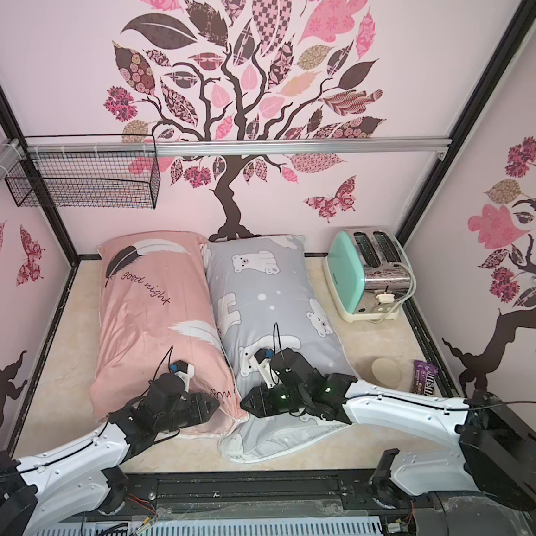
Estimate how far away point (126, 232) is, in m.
1.201
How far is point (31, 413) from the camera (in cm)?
87.7
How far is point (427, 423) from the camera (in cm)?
48.0
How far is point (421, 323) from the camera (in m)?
1.110
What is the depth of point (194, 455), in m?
0.813
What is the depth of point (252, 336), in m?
0.852
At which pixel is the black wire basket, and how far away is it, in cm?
(109, 173), 98.0 cm
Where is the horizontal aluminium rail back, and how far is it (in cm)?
(97, 147), 92.7 cm
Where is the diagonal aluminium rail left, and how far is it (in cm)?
(7, 156), 84.6 cm
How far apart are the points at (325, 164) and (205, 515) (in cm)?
98.6
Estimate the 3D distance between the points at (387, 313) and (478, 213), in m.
0.342
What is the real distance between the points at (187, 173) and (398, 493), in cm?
95.5
